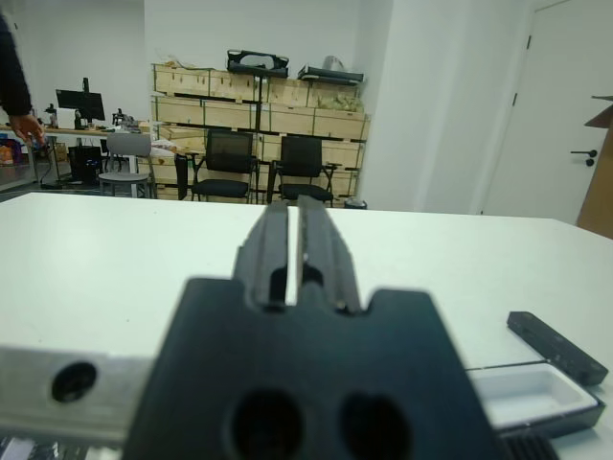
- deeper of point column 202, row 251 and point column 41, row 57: Point column 41, row 57.
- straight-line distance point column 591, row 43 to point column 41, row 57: 449 cm.
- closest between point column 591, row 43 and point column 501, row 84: Point column 591, row 43.
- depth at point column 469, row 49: 208 cm.
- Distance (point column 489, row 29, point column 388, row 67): 78 cm.
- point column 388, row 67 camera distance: 212 cm.
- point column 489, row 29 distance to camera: 204 cm.
